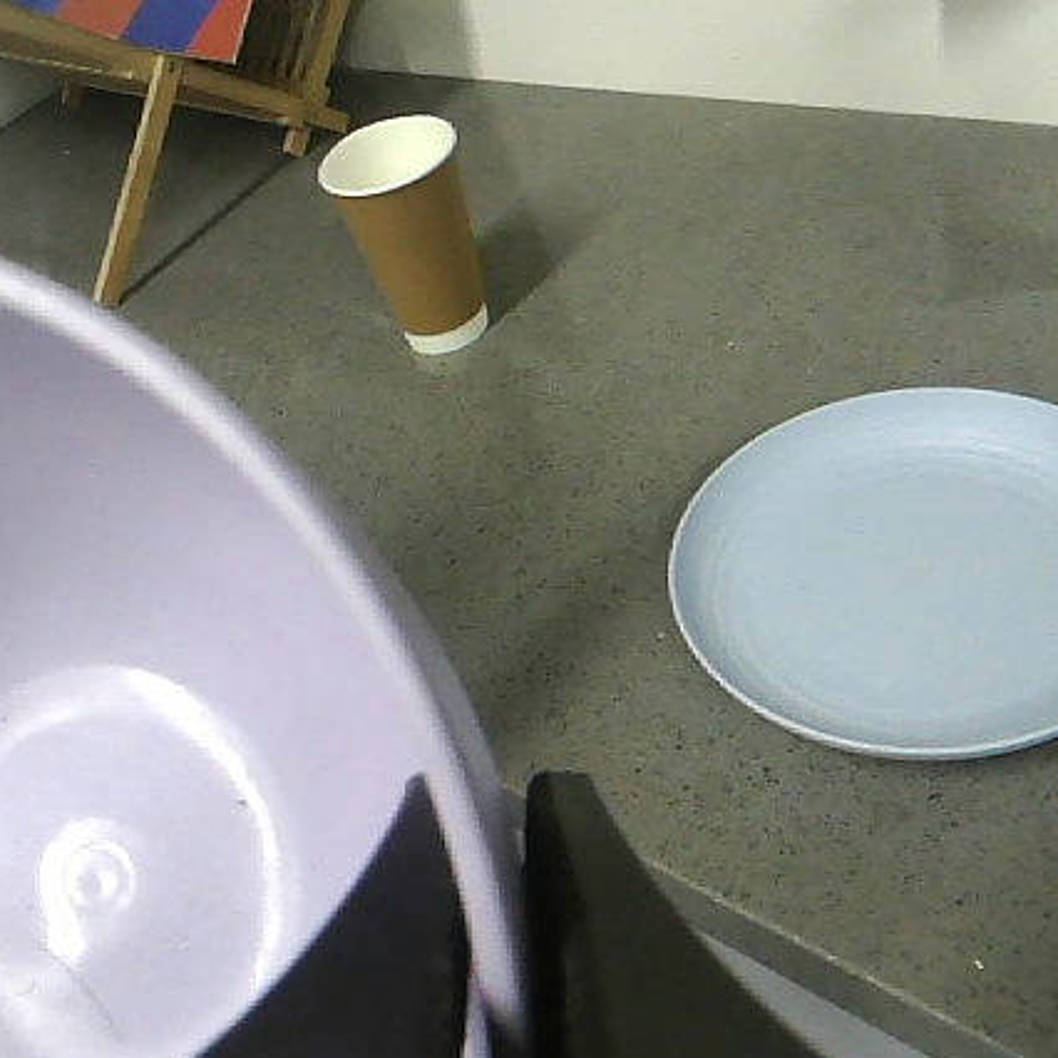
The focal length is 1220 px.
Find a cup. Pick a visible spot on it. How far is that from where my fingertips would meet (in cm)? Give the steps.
Where the fingertips would meet: pixel (514, 857), depth ≈ 12.0 cm
Cup: pixel (393, 180), depth ≈ 79.0 cm
Forward = object depth - fingertip depth = 79.0 - 12.0 = 67.0 cm
Right of the fingertips ≈ -7.7 cm
Down from the fingertips ≈ -27.0 cm
Total distance = √(forward² + right² + down²) = √(67.0² + (-7.7)² + (-27.0)²) = 72.6 cm
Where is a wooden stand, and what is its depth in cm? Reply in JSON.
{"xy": [276, 85], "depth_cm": 109.7}
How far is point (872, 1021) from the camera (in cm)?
48.1
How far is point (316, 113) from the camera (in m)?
1.079
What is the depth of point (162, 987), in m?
0.157
